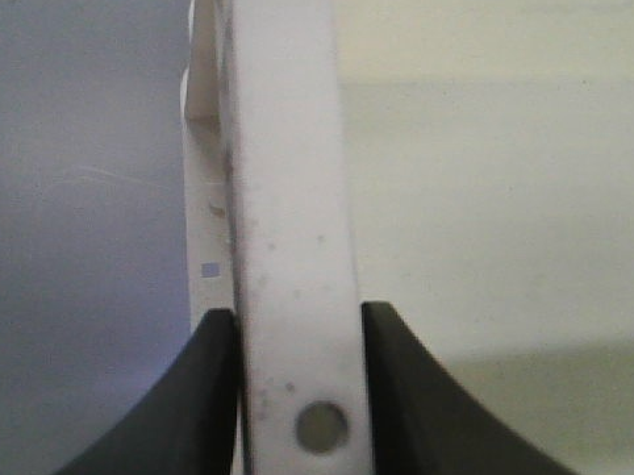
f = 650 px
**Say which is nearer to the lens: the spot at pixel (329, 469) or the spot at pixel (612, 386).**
The spot at pixel (329, 469)

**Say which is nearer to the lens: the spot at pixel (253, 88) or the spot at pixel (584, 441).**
The spot at pixel (253, 88)

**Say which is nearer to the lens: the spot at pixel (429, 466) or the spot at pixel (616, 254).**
The spot at pixel (429, 466)

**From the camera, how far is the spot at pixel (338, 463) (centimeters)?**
9 centimetres

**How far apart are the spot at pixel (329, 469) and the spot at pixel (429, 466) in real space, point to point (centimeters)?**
2 centimetres

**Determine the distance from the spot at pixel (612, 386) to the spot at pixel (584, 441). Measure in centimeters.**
3 centimetres

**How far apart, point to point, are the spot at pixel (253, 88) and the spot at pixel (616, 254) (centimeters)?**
30 centimetres

